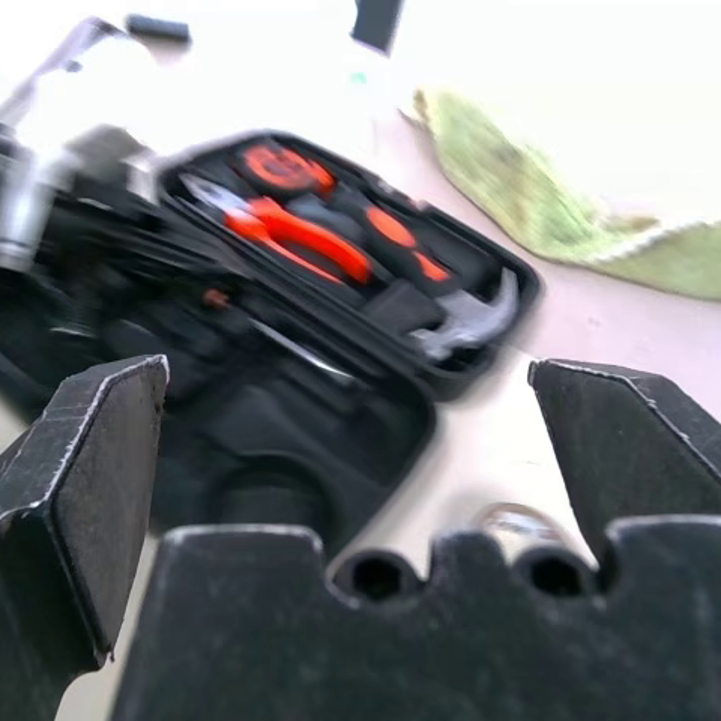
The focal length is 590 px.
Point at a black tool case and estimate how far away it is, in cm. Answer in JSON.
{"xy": [274, 439], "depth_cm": 24.0}
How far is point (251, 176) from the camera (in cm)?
36.4
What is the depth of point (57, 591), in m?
0.061
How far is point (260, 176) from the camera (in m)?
0.365
